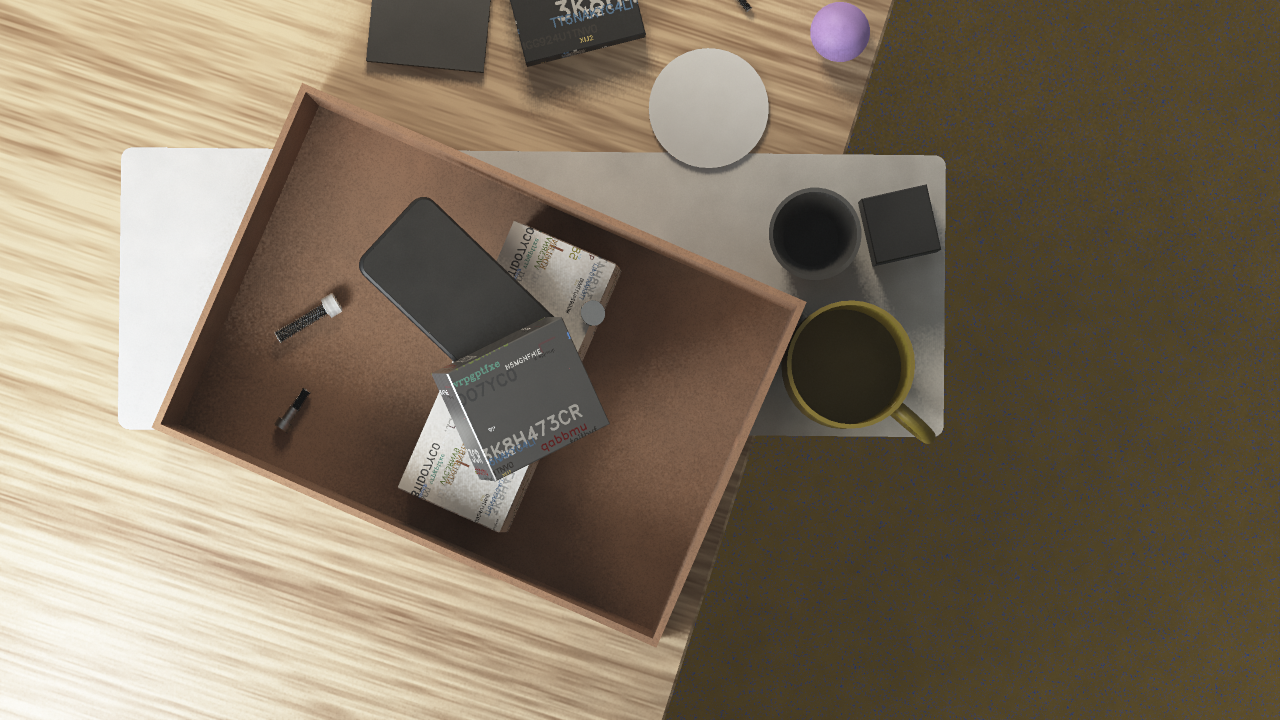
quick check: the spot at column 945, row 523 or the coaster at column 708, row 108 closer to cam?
coaster at column 708, row 108
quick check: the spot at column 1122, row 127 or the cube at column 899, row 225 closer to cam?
cube at column 899, row 225
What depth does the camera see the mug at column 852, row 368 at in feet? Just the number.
9.5
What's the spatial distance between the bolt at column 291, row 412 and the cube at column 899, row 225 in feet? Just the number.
1.5
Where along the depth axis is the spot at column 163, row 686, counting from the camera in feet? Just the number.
9.5
